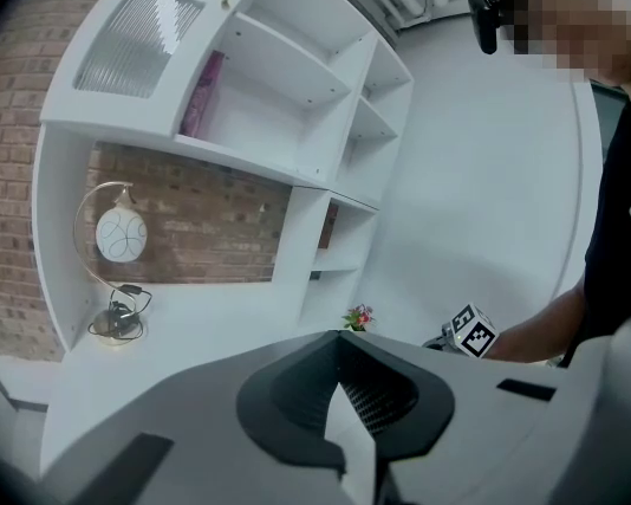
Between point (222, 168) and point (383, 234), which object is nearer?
point (222, 168)

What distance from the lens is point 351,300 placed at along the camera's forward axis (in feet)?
2.686

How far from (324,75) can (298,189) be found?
1.301ft

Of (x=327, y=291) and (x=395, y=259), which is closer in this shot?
(x=395, y=259)

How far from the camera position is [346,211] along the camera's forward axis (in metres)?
0.829

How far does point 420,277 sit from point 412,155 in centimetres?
60.8

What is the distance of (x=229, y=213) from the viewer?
26.59 inches

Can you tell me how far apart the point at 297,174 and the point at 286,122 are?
322 millimetres

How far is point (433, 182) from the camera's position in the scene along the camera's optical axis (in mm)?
671

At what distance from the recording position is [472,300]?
0.542 metres

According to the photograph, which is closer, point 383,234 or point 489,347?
point 489,347

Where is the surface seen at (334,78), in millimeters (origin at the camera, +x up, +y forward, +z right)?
(510, 387, 43)

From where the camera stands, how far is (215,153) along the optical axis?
0.335 m

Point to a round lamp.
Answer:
(119, 235)

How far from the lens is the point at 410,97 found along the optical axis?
22.10 inches

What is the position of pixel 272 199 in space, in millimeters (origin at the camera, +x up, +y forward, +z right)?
(232, 759, -193)

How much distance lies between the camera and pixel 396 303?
804 mm

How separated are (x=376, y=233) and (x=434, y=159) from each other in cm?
47.6
